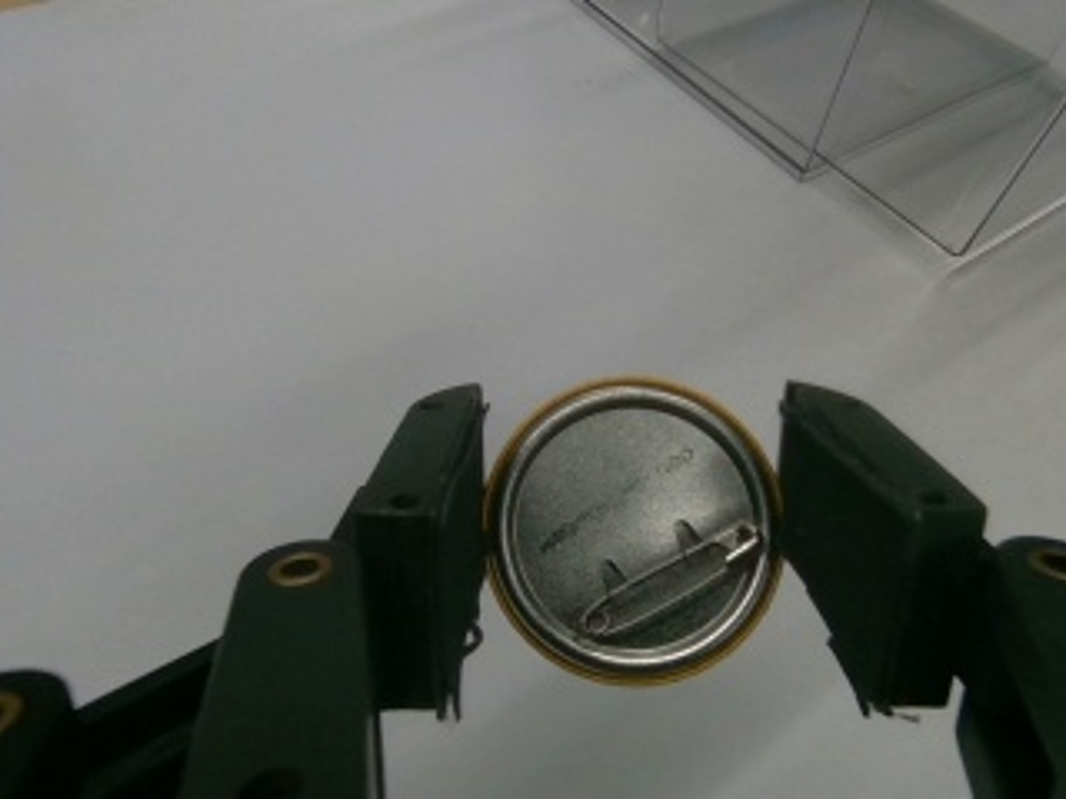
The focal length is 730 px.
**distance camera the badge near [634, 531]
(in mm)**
Roughly 101 mm from the viewpoint.

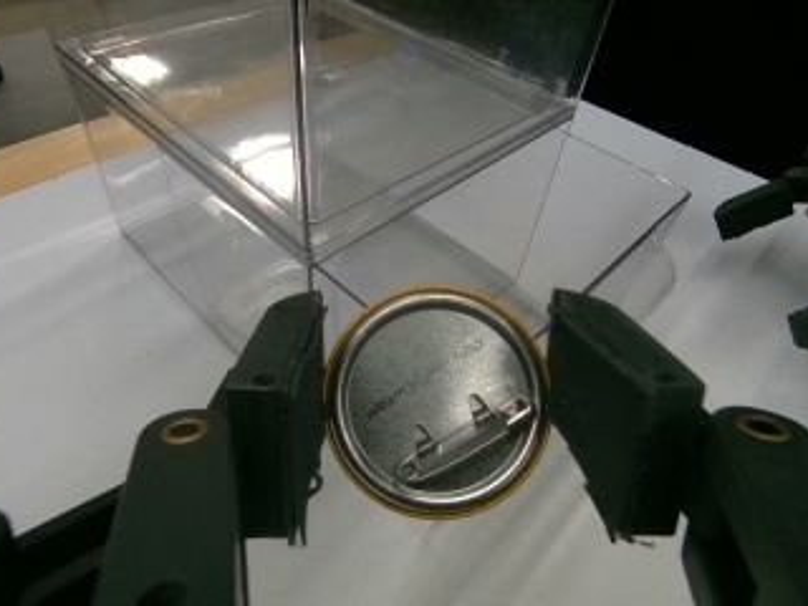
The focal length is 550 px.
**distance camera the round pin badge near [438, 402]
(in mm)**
Roughly 100 mm from the viewpoint.

